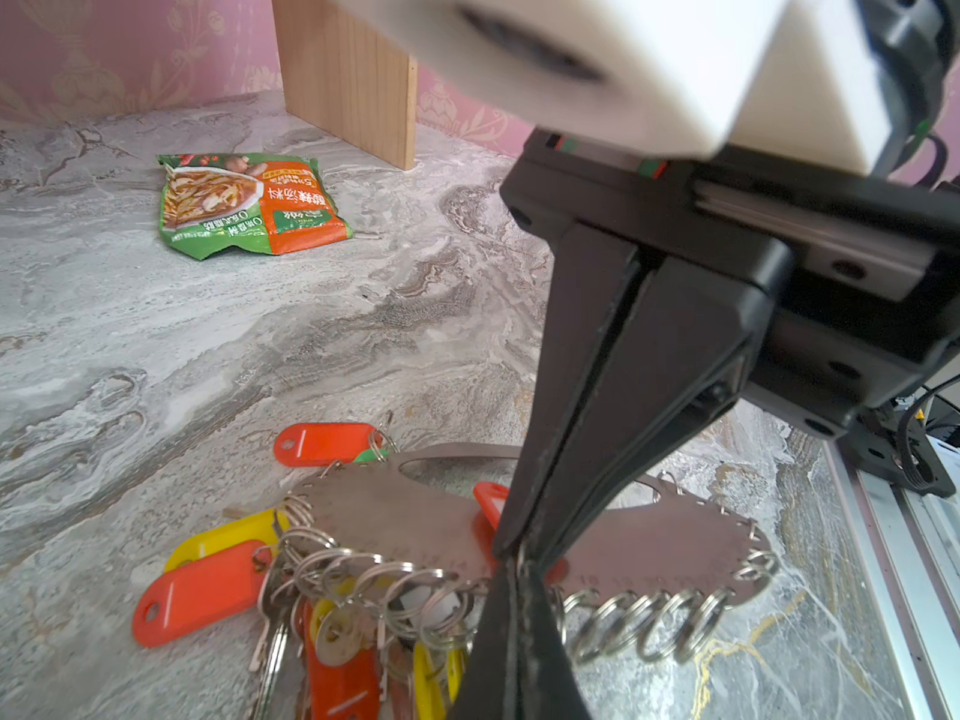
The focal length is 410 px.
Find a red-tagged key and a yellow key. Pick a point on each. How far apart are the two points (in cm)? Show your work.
Red-tagged key: at (205, 591), depth ≈ 14.4 cm
Yellow key: at (257, 526), depth ≈ 16.3 cm
Gap across the image ≈ 1.6 cm
Depth gap = 16.3 − 14.4 = 1.9 cm
Distance = √(gap across the image² + depth gap²) = √(1.6² + 1.9²) = 2.5 cm
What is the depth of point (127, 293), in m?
0.247
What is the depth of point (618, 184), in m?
0.094
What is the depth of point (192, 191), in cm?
31.6
